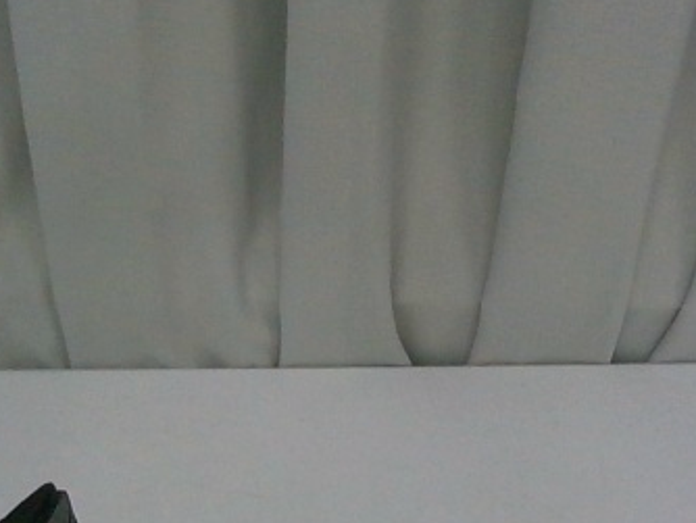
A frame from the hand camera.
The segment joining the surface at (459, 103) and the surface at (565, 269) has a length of 13 centimeters.
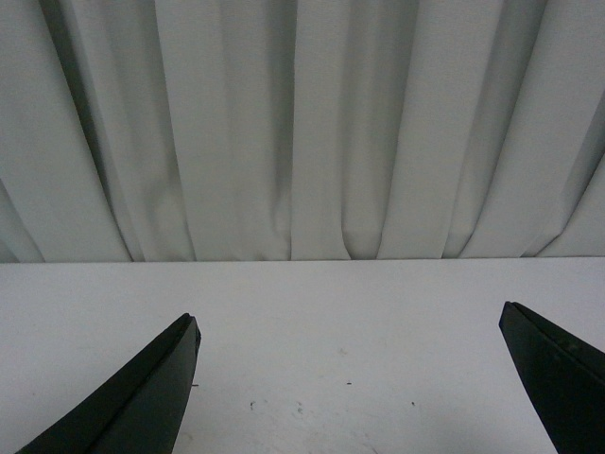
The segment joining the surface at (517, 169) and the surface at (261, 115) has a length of 32 centimeters.
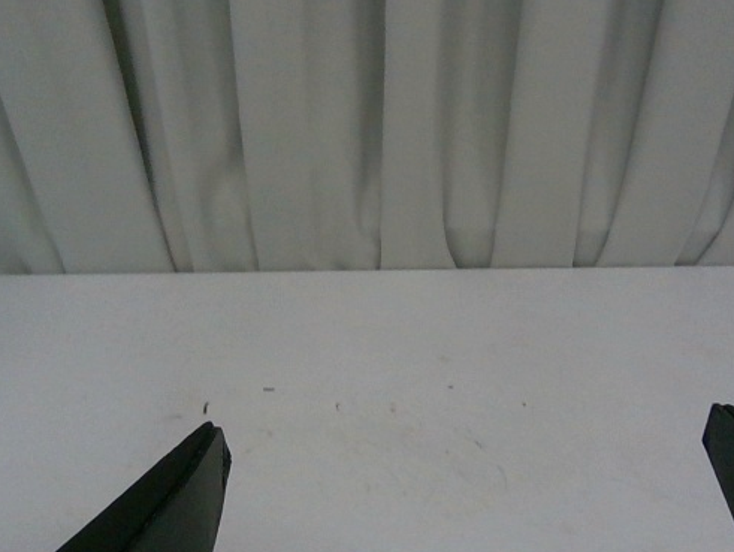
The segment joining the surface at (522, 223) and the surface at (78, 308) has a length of 47 centimeters.
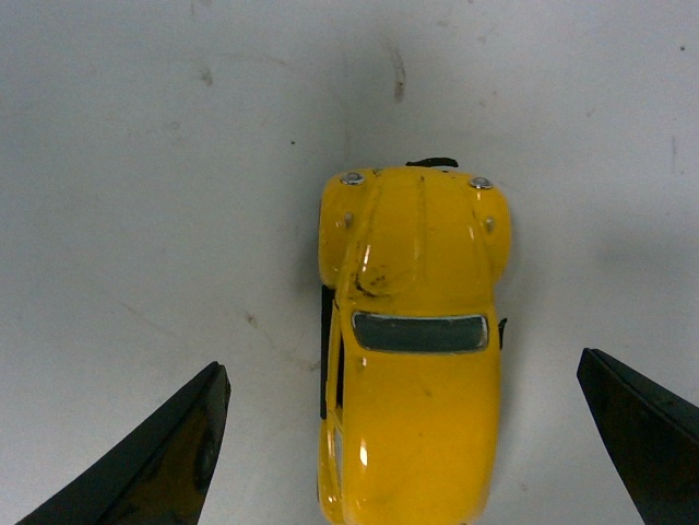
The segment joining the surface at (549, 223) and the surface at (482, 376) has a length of 6 centimeters.
